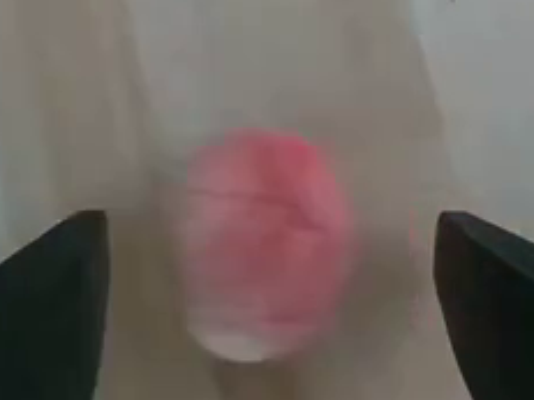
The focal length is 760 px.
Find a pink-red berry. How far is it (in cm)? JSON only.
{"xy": [262, 269], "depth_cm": 10.1}
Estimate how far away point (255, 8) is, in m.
0.12
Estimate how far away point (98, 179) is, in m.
0.12
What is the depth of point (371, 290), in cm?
11.6
